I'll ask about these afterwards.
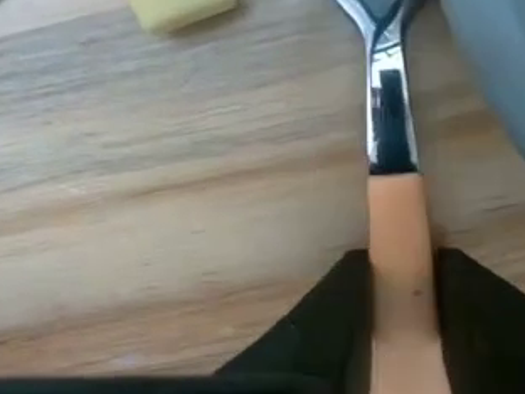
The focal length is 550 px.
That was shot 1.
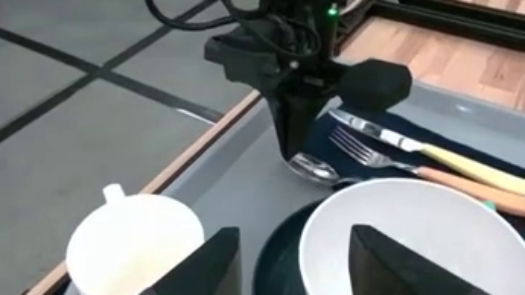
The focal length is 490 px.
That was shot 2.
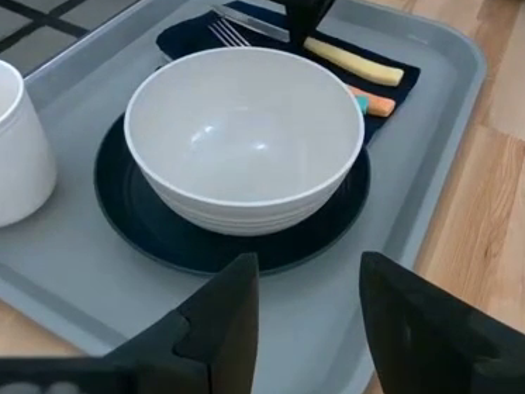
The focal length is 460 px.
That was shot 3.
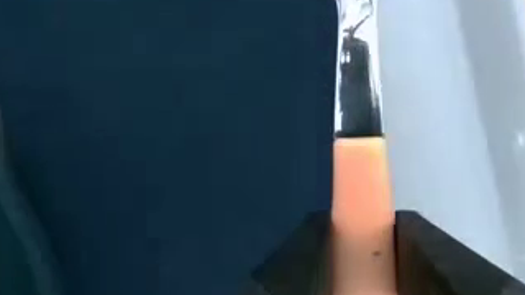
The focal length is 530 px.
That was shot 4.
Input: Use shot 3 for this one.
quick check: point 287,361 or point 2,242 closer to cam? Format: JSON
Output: {"answer": "point 287,361"}
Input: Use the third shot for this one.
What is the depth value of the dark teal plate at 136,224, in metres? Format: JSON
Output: {"answer_m": 0.305}
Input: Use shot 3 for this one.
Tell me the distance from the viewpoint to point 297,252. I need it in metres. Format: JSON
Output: {"answer_m": 0.289}
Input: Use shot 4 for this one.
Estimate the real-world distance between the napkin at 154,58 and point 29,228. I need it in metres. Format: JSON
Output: {"answer_m": 0.064}
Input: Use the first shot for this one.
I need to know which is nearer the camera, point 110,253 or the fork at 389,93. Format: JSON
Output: {"answer": "fork at 389,93"}
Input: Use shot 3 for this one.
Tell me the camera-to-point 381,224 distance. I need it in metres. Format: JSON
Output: {"answer_m": 0.336}
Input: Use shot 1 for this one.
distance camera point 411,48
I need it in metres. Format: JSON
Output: {"answer_m": 0.101}
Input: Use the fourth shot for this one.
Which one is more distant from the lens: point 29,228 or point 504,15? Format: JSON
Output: {"answer": "point 504,15"}
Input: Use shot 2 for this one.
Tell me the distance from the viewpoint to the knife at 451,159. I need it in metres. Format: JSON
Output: {"answer_m": 0.477}
